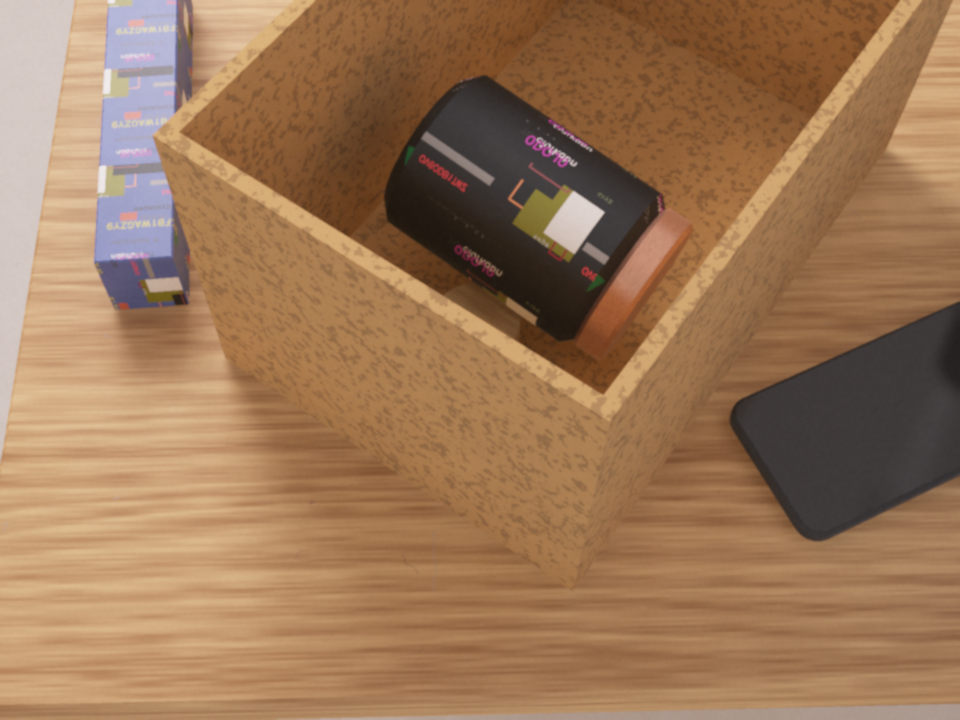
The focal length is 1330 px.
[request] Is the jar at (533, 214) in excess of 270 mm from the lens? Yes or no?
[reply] yes
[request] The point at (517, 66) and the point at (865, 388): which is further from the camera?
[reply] That's the point at (517, 66).
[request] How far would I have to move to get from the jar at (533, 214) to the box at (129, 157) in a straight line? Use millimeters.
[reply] Somewhere around 213 mm.
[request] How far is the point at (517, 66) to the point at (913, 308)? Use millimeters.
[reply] 245 mm
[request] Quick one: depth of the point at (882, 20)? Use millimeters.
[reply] Maybe 632 mm.
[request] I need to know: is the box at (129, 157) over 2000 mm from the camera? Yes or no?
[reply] no
